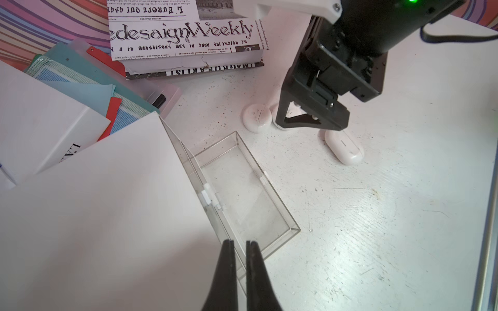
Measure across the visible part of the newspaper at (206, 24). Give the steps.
True size ~ 25.0 cm
Edges: (109, 30), (260, 21)
Size in the image = sqrt((260 - 109)**2 + (30 - 21)**2) = 151 px
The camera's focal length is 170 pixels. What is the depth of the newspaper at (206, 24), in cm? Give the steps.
Distance = focal length * true size / size in the image = 170 * 25.0 / 151 = 28.1 cm
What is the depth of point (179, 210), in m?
0.12
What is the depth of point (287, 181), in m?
0.27
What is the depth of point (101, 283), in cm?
11.0
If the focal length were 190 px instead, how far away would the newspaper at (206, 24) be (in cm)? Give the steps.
Distance = focal length * true size / size in the image = 190 * 25.0 / 151 = 31.5 cm
